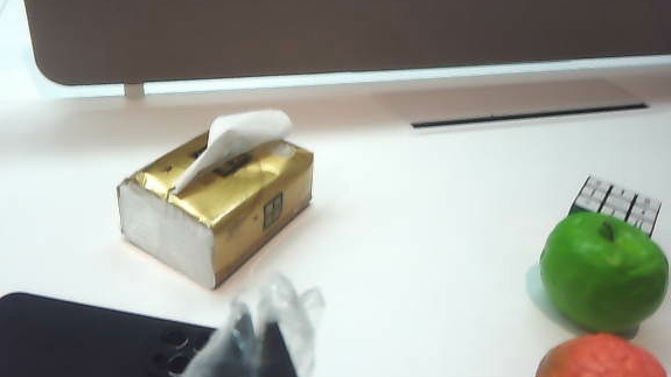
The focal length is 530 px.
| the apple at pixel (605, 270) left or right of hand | right |
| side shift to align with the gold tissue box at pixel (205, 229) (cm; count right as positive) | -6 |
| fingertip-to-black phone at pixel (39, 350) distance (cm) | 29 |
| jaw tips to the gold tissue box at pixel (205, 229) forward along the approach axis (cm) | 22 |
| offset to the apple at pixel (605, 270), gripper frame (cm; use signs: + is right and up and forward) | (20, -18, 20) |
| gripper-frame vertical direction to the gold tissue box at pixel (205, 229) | down |
